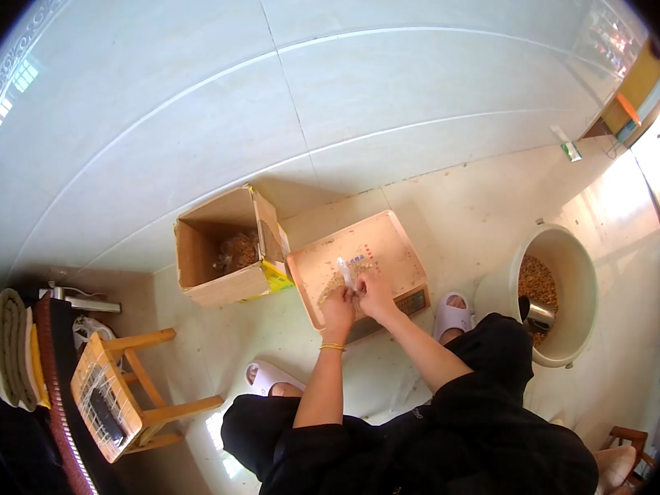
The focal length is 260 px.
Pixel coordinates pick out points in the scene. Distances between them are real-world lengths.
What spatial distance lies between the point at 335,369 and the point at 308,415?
0.105 meters

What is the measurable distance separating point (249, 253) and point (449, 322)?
0.628 m

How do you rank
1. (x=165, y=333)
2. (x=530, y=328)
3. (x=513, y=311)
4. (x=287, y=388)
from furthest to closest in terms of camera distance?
(x=165, y=333) > (x=287, y=388) > (x=530, y=328) > (x=513, y=311)

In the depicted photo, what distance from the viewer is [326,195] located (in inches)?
33.33

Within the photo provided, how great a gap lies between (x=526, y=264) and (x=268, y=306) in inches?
32.05

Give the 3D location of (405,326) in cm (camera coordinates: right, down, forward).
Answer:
(13.9, 14.6, 44.2)

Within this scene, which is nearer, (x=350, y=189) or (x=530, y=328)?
(x=530, y=328)

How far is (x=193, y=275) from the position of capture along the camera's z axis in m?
0.608

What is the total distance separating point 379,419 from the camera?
0.629m

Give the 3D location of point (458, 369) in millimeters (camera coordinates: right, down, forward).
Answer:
(202, 190, 330)

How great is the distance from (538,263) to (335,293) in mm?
622

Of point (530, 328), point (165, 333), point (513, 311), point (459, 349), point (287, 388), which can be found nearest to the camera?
point (459, 349)

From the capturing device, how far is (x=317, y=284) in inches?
26.71

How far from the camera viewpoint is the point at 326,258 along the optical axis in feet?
2.287

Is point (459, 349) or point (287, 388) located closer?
point (459, 349)

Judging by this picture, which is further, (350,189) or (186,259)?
(350,189)

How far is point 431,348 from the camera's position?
0.381 meters

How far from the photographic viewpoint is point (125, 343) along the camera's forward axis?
0.567 m

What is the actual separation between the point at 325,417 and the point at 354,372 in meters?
0.377

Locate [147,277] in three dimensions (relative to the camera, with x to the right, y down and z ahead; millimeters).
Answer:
(-765, 121, 863)

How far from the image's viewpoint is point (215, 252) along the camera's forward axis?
2.414 feet

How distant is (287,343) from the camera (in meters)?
0.762

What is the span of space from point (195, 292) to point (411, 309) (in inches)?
24.82
